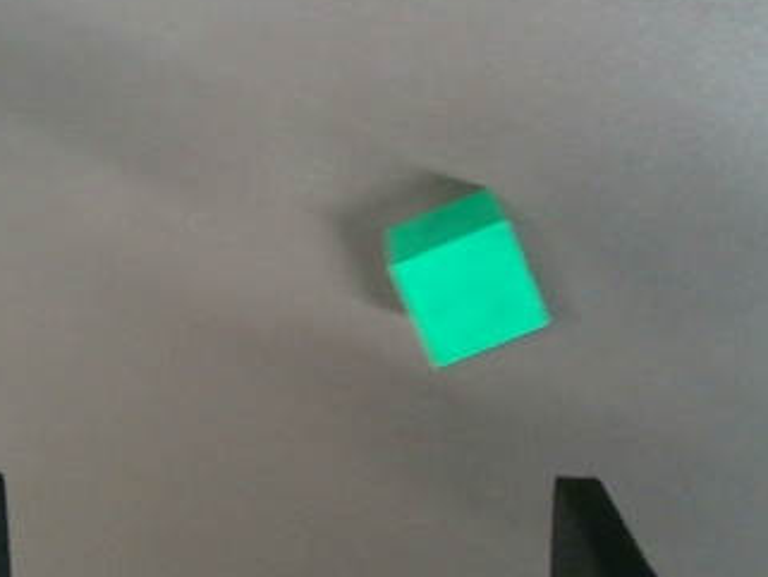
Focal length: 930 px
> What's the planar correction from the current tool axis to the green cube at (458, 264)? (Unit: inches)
right 1.6 inches; up 1.3 inches
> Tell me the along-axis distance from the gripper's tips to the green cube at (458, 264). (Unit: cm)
approximately 8.7 centimetres
